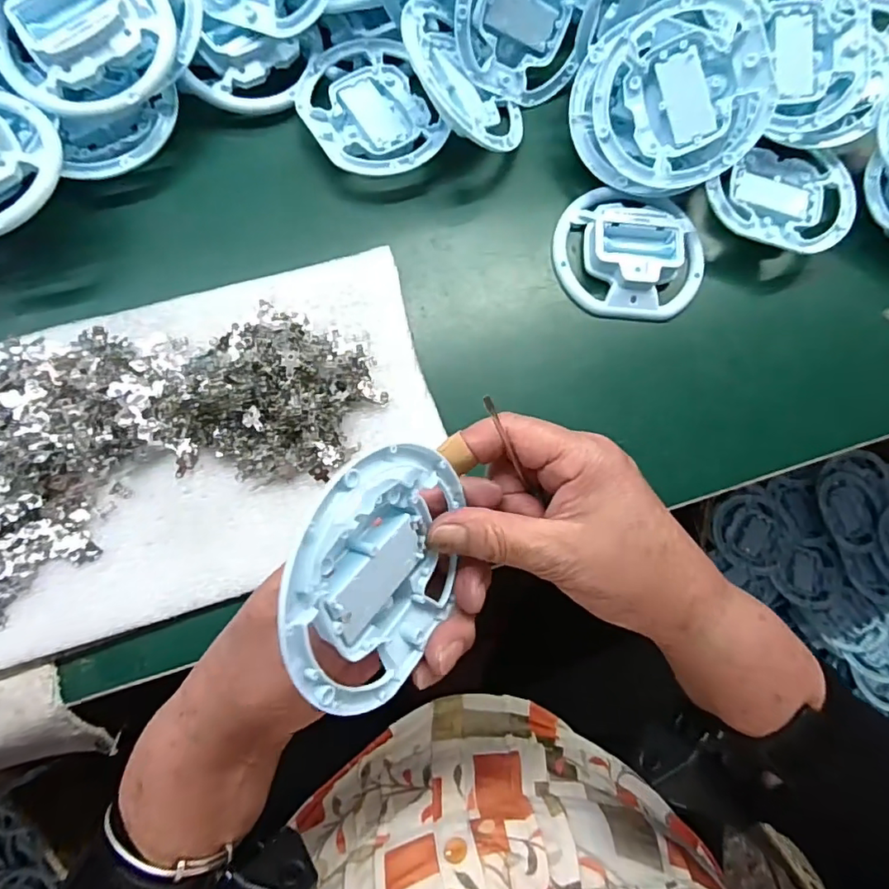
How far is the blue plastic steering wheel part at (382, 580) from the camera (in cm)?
21.9
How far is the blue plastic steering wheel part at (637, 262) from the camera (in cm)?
36.9
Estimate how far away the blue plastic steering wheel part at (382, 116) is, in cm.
37.5
